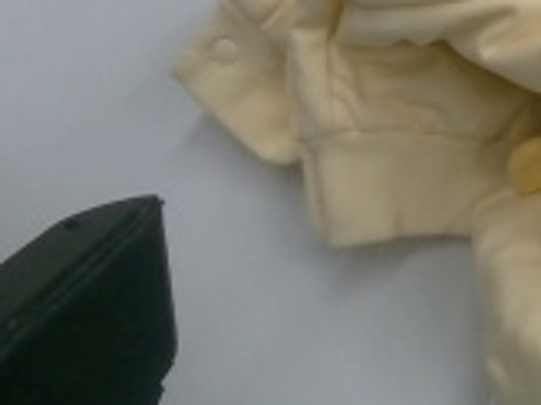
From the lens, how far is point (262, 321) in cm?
25.3

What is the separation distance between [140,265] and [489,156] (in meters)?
0.181

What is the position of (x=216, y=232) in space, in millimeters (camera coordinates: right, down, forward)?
(-18, 11, 272)

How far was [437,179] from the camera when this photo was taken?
0.243m

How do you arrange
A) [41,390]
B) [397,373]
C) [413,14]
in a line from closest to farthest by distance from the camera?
[41,390] < [413,14] < [397,373]

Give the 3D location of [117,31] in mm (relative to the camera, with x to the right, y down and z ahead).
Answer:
(-62, -73, 321)

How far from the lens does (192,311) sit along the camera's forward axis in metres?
0.259

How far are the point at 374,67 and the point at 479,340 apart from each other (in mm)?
99

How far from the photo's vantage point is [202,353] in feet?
0.827

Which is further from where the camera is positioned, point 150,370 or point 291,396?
point 291,396

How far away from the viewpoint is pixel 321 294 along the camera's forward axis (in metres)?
0.254

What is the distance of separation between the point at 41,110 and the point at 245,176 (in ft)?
0.291

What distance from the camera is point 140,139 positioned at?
0.968ft

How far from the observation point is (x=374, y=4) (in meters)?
0.199

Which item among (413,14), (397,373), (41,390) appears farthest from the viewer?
(397,373)

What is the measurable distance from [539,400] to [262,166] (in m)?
0.141

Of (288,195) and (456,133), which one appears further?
(288,195)

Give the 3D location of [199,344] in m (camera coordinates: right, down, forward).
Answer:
(-0.022, 0.048, 0.254)

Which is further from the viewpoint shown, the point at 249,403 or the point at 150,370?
the point at 249,403

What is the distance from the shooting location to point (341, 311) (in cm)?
25.1

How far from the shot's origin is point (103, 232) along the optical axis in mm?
85

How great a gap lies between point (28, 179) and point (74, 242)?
0.726 ft

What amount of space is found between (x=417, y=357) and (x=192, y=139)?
0.122 m
